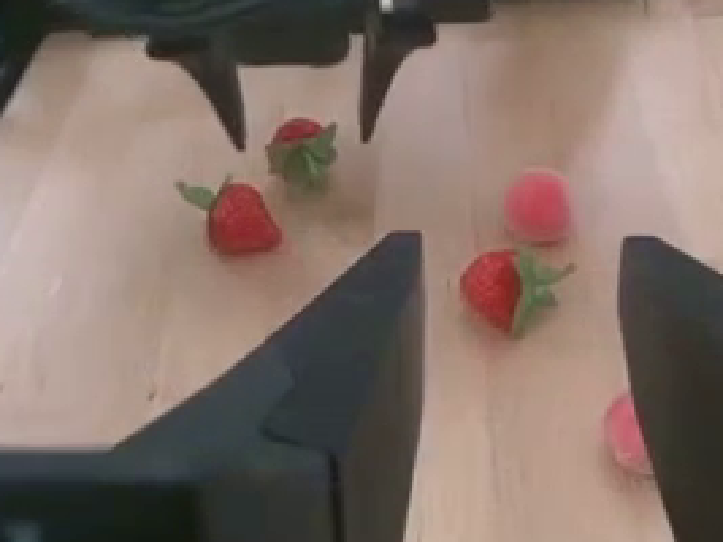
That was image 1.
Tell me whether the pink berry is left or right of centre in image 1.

Right.

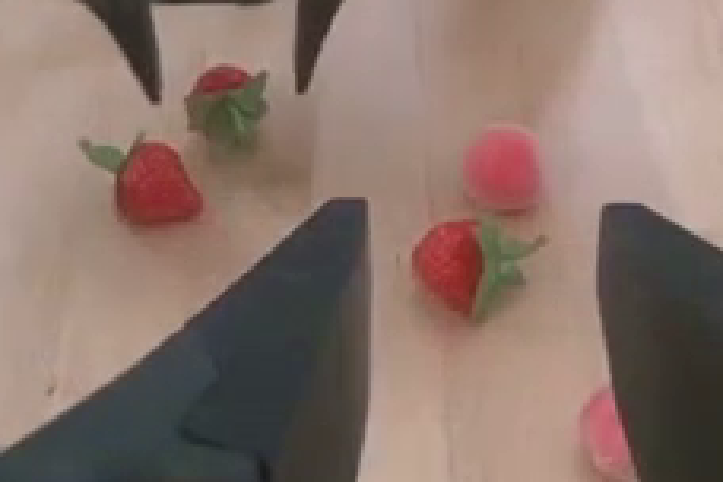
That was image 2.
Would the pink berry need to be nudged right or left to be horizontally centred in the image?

Left.

